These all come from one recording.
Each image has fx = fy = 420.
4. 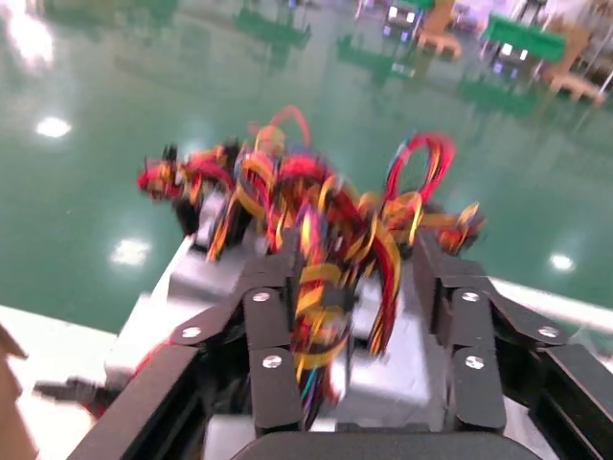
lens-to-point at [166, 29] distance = 3.78 meters
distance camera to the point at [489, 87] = 4.20 meters
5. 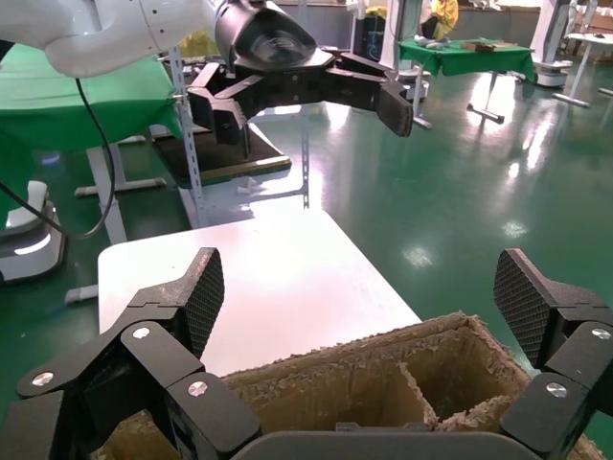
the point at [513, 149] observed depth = 3.34 meters
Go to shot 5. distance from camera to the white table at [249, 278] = 0.95 meters
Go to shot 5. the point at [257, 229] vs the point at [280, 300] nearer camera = The point at [280, 300]
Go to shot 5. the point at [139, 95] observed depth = 1.38 meters
